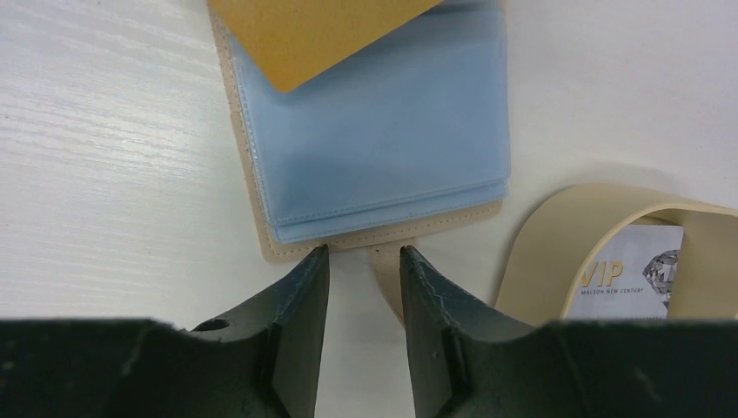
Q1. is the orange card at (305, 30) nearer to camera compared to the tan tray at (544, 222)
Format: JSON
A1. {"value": true}

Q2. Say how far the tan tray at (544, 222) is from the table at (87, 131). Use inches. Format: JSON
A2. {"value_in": 6.8}

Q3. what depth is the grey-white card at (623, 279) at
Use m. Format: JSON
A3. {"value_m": 0.177}

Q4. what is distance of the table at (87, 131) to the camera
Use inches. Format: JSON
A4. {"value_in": 4.7}

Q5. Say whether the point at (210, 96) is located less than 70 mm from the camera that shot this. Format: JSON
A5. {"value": false}

